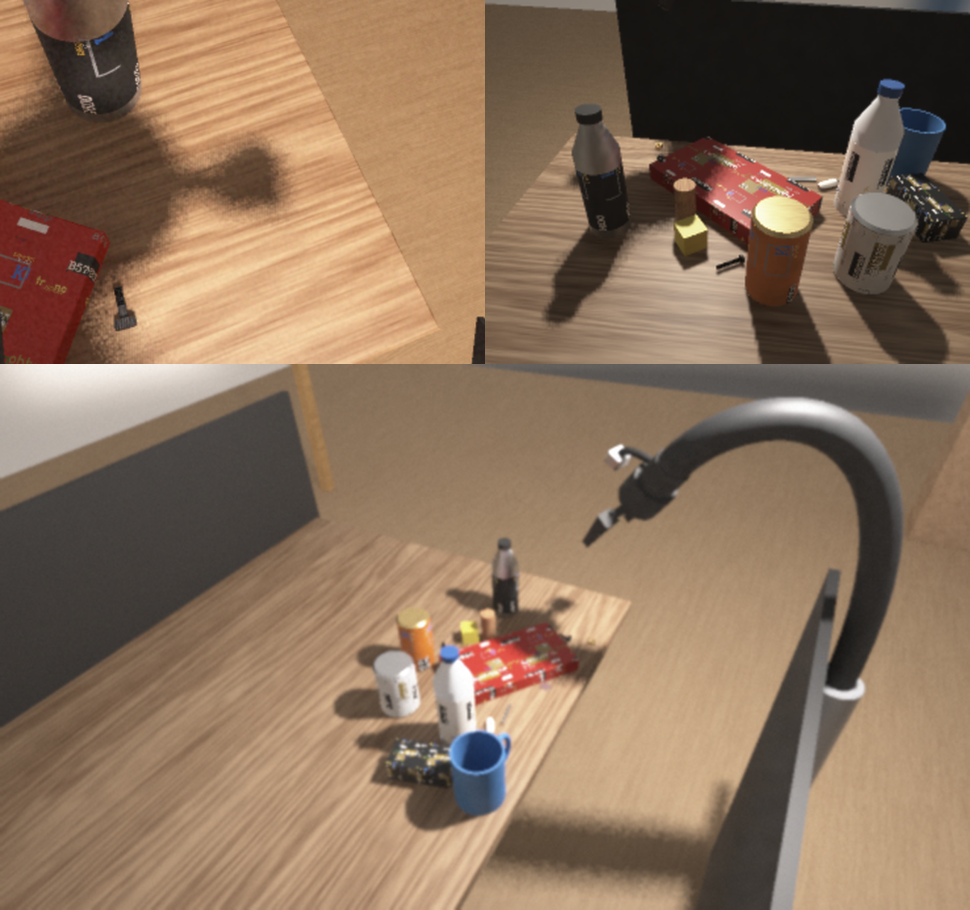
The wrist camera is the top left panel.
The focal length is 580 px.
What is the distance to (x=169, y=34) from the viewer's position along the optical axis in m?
0.457

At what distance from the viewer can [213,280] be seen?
39.8cm

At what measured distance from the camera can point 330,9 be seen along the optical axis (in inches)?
58.45

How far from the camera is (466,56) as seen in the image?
4.828 feet

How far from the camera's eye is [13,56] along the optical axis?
439 millimetres

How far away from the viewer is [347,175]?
43.1 centimetres

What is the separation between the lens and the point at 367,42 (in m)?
1.461

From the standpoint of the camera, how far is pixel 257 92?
1.465 feet

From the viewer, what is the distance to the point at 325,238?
0.414 m
